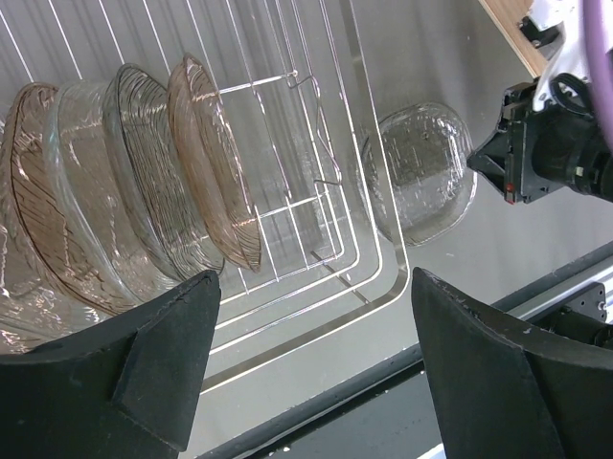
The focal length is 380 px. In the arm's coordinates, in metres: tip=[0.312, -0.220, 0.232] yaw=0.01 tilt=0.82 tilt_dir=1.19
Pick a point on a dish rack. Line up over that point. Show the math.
Dish rack: pixel (299, 105)
Spot straight below the gripper: (228, 223)
Error right in the image: about 0.069 m
Error up in the image: about 0.110 m
Image right, in the arm's axes = (cos(yaw), sin(yaw)) = (cos(0.01), sin(0.01)) = (1.000, 0.010)
Image up, in the arm's axes = (-sin(yaw), cos(yaw)) = (-0.010, 1.000)
Move = error right * image right + error up * image up = 0.069 * (1.000, 0.010) + 0.110 * (-0.010, 1.000) = (0.068, 0.111) m
Goal = tip + move = (0.312, -0.220) + (0.068, 0.111) = (0.380, -0.109) m
Distance to move = sqrt(0.068^2 + 0.111^2) = 0.130 m
Already lined up (within 0.02 m)? 0.130 >= 0.02, so no
